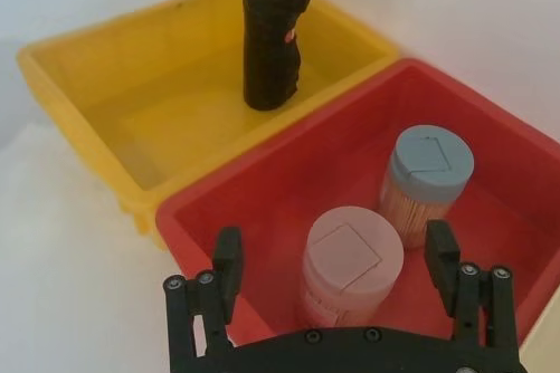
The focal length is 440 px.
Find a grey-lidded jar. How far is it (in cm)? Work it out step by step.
Pixel: (430, 168)
Endpoints: (388, 170), (453, 202)
Apparent size = √((453 − 388)² + (202 − 170)²) = 72 px
Real size ≈ 4.8 cm
Depth = focal length × real size ÷ apparent size = 440 × 4.8 ÷ 72 = 29.3 cm
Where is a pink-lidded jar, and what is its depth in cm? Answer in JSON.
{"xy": [333, 260], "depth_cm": 24.2}
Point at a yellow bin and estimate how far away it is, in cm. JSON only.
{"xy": [140, 87], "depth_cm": 43.7}
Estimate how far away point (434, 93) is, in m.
0.37
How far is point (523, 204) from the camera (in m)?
0.36
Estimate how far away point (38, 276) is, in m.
0.30
